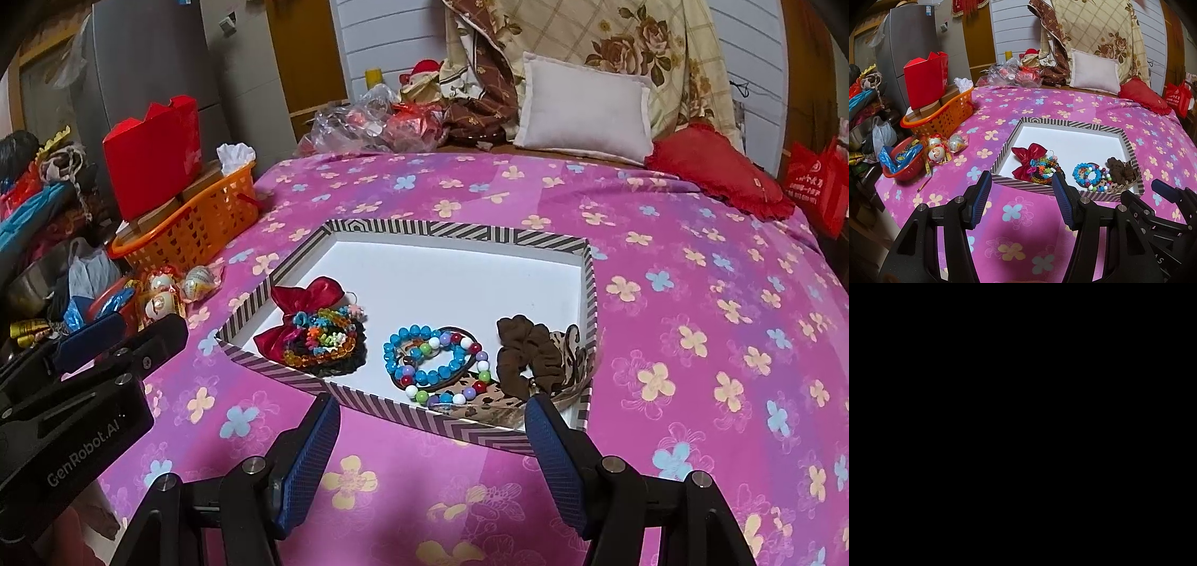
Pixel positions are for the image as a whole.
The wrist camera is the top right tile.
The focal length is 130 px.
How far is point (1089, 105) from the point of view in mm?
533

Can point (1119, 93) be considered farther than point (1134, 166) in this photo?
Yes

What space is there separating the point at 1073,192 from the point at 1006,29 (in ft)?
4.495

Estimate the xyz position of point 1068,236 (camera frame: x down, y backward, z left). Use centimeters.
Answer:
(16.0, -17.8, -8.1)

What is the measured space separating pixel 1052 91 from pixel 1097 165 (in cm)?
55.6

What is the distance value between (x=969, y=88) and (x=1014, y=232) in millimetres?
509

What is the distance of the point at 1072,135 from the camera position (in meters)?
0.379

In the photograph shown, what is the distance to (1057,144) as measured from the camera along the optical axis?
1.174ft

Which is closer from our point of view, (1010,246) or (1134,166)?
(1010,246)

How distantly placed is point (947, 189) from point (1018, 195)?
171mm

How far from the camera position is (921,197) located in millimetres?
249

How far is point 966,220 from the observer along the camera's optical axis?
6.3 cm

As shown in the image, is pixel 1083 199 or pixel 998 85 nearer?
pixel 1083 199

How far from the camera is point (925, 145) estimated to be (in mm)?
311

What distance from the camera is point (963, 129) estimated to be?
47.3 centimetres

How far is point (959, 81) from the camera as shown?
48.7 cm

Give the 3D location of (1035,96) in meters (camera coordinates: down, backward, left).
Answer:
(-0.233, -0.653, -0.073)

